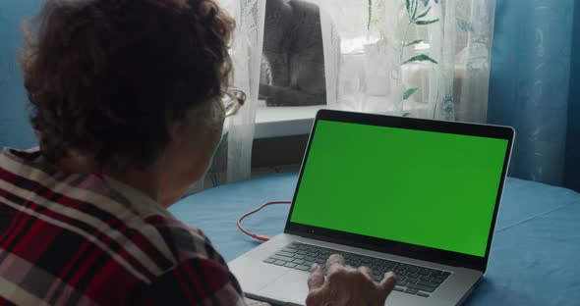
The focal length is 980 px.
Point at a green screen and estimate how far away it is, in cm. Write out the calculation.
Pixel: (402, 184)
Opposite edges: (302, 175), (496, 194)
Span in the image = √((496 - 302)² + (194 - 175)²) = 195 px
Real span ≈ 31.9 cm
Distance = focal length × real span / span in the image = 980 × 31.9 / 195 = 160.3 cm
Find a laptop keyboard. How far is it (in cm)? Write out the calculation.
Pixel: (377, 266)
Opposite edges: (267, 258), (442, 281)
Span in the image = √((442 - 267)² + (281 - 258)²) = 177 px
Real span ≈ 27.0 cm
Distance = focal length × real span / span in the image = 980 × 27.0 / 177 = 149.5 cm
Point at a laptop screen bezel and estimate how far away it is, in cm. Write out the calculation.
Pixel: (390, 243)
Opposite edges: (290, 208), (506, 173)
Span in the image = √((506 - 290)² + (208 - 173)²) = 219 px
Real span ≈ 35.3 cm
Distance = focal length × real span / span in the image = 980 × 35.3 / 219 = 158.0 cm
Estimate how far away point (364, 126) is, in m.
1.679
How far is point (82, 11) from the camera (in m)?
1.124
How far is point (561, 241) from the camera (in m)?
1.601
